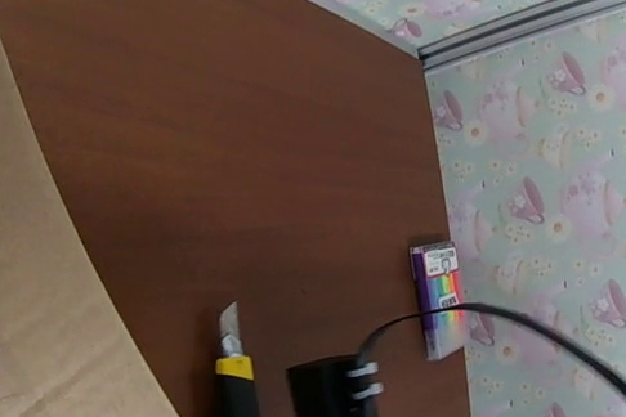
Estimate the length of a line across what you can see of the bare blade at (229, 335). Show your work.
Real span ≈ 3.6 cm
Endpoints: (227, 308), (232, 356)
Apparent span = √((232 − 227)² + (356 − 308)²) = 48 px
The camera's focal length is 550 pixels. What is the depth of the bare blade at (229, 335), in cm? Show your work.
Depth = focal length × real span / apparent span = 550 × 3.6 / 48 = 41.2 cm
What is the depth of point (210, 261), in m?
0.401
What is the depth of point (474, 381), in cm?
75.6
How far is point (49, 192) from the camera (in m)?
0.149
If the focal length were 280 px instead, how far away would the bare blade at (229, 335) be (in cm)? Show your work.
Depth = focal length × real span / apparent span = 280 × 3.6 / 48 = 21.0 cm
